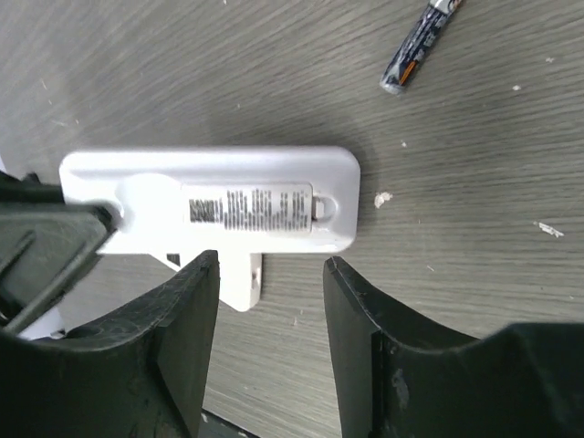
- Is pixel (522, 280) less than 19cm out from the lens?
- yes
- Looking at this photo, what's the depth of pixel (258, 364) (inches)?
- about 11.3in
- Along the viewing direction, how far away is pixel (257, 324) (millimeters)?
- about 273mm
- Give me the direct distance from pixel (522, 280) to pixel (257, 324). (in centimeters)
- about 17.1cm
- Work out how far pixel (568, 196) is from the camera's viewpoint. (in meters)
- about 0.137m
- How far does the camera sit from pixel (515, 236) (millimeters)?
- about 151mm
